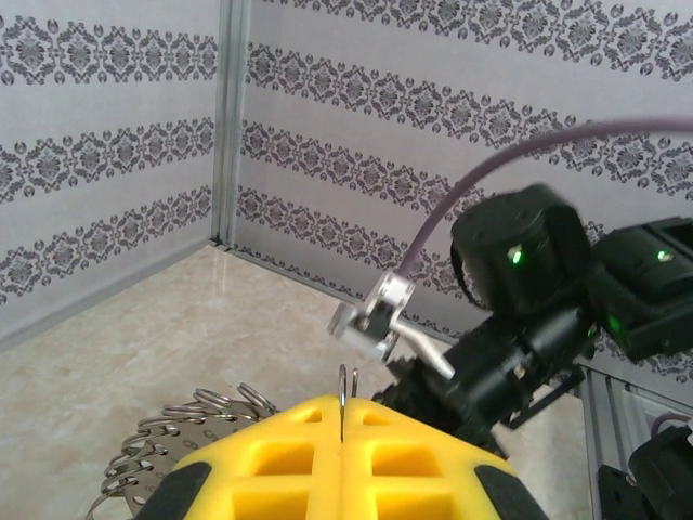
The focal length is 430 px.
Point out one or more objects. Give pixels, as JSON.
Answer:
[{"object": "keyring", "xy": [343, 380]}]

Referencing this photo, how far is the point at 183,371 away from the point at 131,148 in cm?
35.3

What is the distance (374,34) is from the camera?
654 millimetres

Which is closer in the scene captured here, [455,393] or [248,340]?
[455,393]

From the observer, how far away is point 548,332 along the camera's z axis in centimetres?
26.7

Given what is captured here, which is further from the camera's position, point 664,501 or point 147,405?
point 147,405

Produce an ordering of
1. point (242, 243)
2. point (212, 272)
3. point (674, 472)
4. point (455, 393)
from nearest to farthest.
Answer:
1. point (455, 393)
2. point (674, 472)
3. point (212, 272)
4. point (242, 243)

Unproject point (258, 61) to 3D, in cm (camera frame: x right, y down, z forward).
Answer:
(-14.4, -35.8, 75.1)

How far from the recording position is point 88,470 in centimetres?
41.7

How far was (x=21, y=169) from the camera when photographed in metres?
0.516

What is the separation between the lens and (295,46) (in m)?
0.713

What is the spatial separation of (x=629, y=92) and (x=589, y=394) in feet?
1.437

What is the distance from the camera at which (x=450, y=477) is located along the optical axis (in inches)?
2.42

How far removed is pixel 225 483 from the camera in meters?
0.060

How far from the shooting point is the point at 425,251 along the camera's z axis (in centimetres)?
75.5

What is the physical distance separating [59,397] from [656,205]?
0.804 meters

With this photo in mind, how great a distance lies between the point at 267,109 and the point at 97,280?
1.356ft

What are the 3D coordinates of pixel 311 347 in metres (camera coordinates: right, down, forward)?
(-0.042, 0.125, 0.638)
